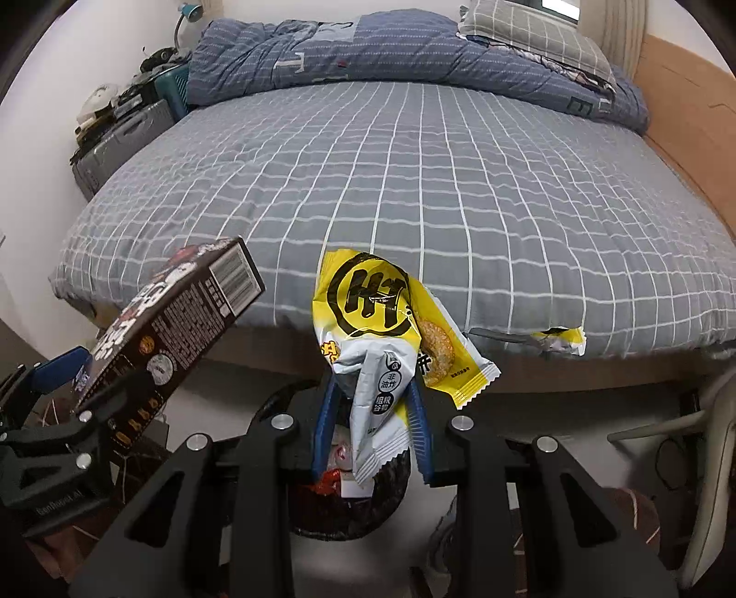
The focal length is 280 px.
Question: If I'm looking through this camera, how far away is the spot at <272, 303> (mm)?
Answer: 281 mm

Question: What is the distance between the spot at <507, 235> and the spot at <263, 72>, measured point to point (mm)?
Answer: 1093 mm

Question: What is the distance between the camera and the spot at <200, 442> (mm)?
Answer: 60 mm

